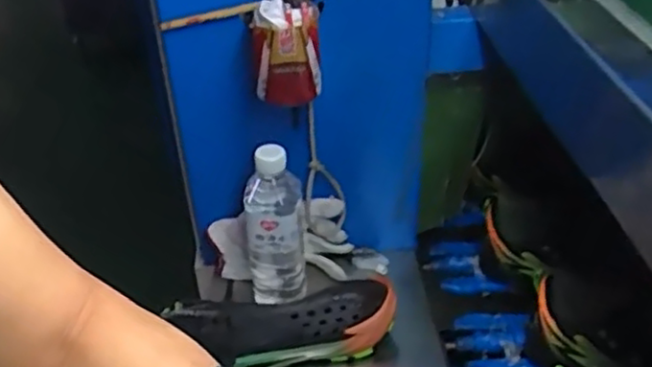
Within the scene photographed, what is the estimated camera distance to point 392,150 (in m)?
0.881

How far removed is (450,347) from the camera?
31.92 inches

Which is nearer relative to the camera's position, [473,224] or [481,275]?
[481,275]

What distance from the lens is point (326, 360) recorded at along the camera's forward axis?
0.748m

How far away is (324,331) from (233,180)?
0.205 meters

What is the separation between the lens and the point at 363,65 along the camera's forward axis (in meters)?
0.868

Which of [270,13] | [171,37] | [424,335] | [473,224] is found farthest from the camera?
[473,224]

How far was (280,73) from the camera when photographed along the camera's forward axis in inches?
26.99

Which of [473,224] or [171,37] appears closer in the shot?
[171,37]

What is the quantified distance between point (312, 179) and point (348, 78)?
15.1 cm

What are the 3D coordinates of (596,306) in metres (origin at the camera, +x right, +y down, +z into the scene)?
(0.275, 0.126, 0.723)

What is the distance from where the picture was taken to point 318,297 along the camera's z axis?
794 millimetres

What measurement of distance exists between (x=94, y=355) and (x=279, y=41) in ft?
1.332

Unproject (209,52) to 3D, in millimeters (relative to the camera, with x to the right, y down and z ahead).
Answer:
(-126, -141, 748)

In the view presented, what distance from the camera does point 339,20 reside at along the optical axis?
2.828 ft

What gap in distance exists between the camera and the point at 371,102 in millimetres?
878

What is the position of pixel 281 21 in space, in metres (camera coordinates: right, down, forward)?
(-0.043, -0.152, 0.664)

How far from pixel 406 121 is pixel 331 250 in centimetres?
18.6

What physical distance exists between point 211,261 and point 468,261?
335mm

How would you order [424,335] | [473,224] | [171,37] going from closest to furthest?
[171,37]
[424,335]
[473,224]

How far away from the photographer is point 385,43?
834 mm

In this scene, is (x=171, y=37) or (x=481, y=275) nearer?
(x=171, y=37)

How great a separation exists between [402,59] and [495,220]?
0.782 ft
